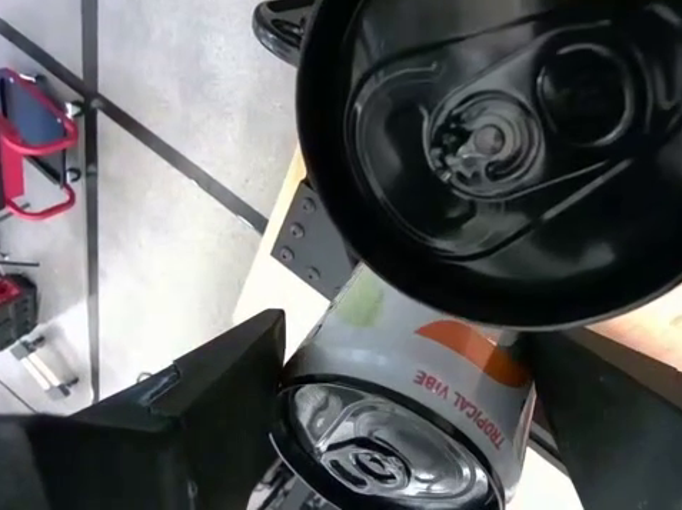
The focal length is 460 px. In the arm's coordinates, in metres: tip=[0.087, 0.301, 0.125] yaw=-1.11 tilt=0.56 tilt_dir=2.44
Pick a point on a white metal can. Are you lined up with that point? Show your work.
White metal can: at (406, 396)
Where the gripper would land: (398, 338)
Offset right in the picture: about 0.013 m
Offset up in the picture: about 0.011 m, ignoring height (the point only appears below the landing spot because of the viewpoint)
Picture right, in the arm's axes = (cos(yaw), sin(yaw)) = (cos(-1.11), sin(-1.11)) = (0.445, -0.896)
Picture up, in the arm's axes = (-sin(yaw), cos(yaw)) = (0.896, 0.445)
Move = offset right * picture right + offset up * picture up = 0.013 * (0.445, -0.896) + 0.011 * (0.896, 0.445) = (0.016, -0.007) m
Goal = tip + move = (0.087, 0.301) + (0.016, -0.007) = (0.103, 0.294) m
Distance to move = sqrt(0.016^2 + (-0.007)^2) = 0.017 m
Lined up (within 0.02 m)? 0.017 < 0.02, so yes
